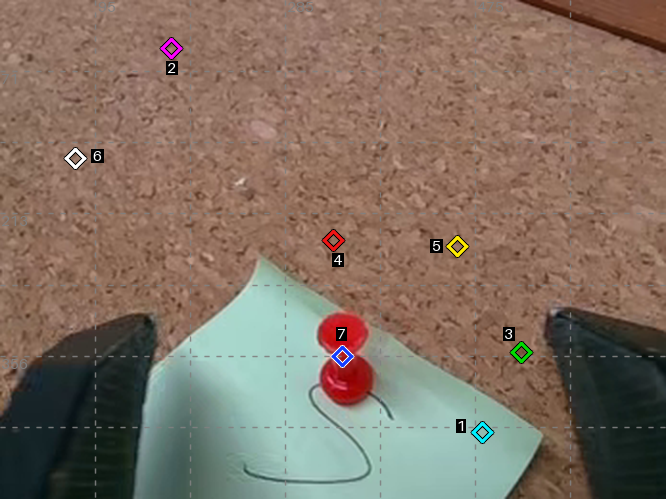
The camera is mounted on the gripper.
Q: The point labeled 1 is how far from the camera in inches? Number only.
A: 4.0
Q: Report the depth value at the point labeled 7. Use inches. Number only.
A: 4.0
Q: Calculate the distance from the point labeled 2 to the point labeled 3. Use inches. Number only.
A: 4.0
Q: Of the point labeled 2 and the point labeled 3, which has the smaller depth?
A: point labeled 3
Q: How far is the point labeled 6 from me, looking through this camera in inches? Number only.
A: 5.6
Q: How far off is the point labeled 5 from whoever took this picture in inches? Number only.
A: 4.8
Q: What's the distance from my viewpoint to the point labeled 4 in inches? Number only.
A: 4.9
